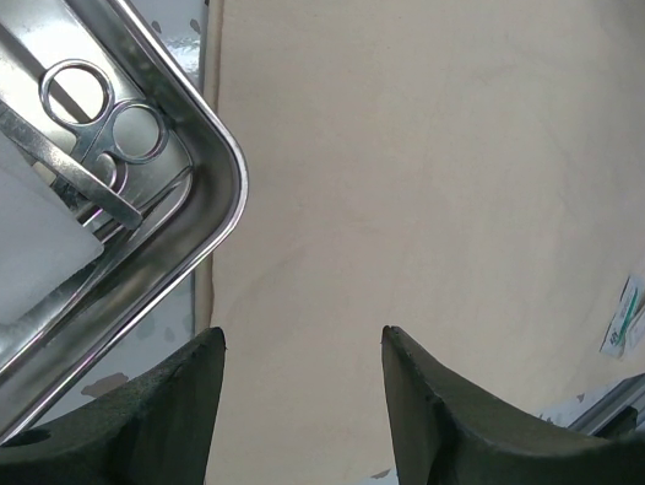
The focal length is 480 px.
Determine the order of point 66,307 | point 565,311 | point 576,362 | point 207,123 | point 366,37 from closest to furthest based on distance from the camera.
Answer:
1. point 207,123
2. point 66,307
3. point 366,37
4. point 565,311
5. point 576,362

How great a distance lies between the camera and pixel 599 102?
0.409 meters

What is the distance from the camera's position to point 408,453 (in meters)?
0.105

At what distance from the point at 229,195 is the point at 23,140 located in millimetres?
82

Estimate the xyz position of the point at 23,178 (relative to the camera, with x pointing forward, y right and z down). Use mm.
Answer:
(189, -117, -25)

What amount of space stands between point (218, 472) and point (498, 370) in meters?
0.261

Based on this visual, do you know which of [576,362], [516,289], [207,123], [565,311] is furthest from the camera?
[576,362]

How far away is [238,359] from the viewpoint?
0.870 ft

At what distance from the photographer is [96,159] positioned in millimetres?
206

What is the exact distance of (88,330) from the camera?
20.5cm

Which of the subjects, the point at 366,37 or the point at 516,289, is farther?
the point at 516,289

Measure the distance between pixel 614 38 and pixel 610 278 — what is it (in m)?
0.240

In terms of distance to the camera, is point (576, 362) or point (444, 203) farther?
point (576, 362)

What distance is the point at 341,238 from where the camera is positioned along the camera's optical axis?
28.7cm

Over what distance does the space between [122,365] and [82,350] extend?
2.15 inches

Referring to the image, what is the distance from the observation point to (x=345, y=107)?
0.268 metres

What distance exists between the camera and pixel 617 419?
60.4 centimetres

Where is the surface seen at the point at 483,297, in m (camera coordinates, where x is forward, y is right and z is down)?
(0.381, 0.130, 0.044)

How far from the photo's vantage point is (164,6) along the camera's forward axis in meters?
0.212

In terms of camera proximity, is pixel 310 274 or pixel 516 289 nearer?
pixel 310 274

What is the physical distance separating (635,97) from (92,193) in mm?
471

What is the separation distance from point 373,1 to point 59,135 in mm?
174

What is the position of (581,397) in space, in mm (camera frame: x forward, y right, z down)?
(540, 300, 179)
